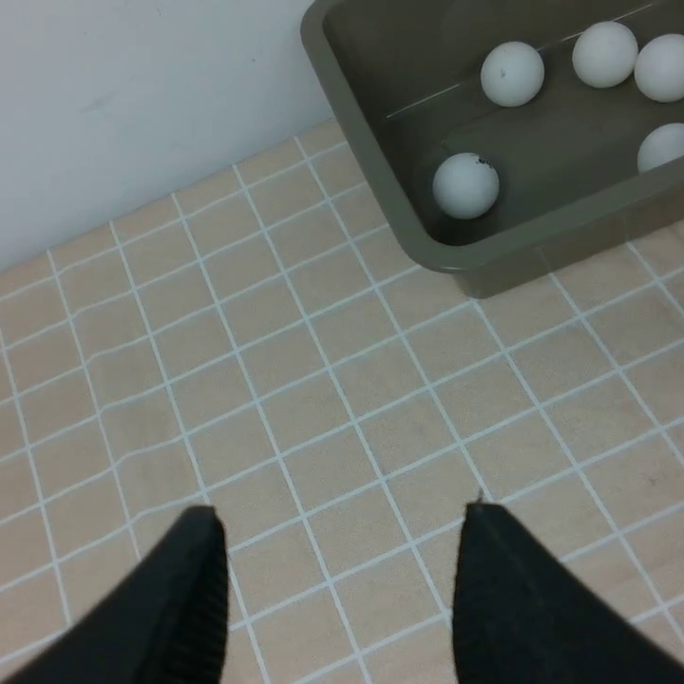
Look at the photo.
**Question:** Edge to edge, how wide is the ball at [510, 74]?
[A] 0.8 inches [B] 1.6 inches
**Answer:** [B]

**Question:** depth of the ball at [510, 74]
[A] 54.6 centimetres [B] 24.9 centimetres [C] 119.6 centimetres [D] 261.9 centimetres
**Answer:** [A]

